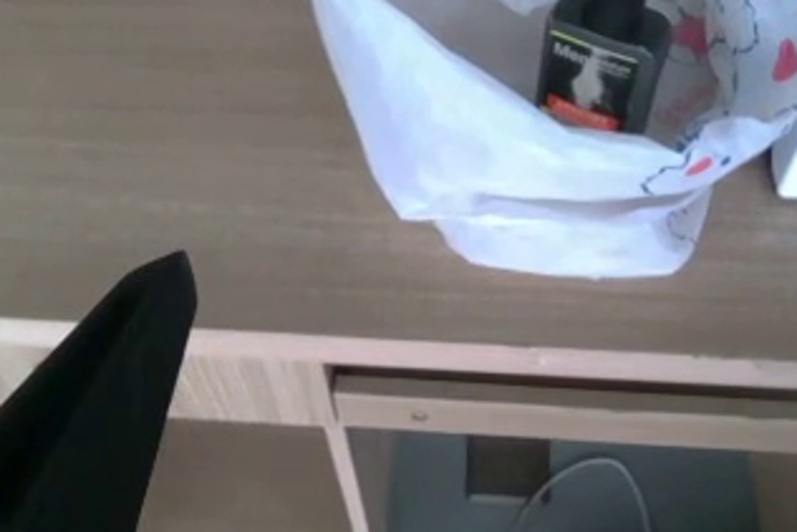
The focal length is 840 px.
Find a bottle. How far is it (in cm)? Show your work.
Position in the image: (609, 39)
Endpoints: (547, 23), (666, 46)
Size in the image = √((666 − 547)² + (46 − 23)²) = 121 px
Physical size ≈ 6.2 cm
Depth = focal length × physical size ÷ size in the image = 840 × 6.2 ÷ 121 = 43.0 cm
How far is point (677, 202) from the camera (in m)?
0.431
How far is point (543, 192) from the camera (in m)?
0.397
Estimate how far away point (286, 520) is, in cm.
100.3
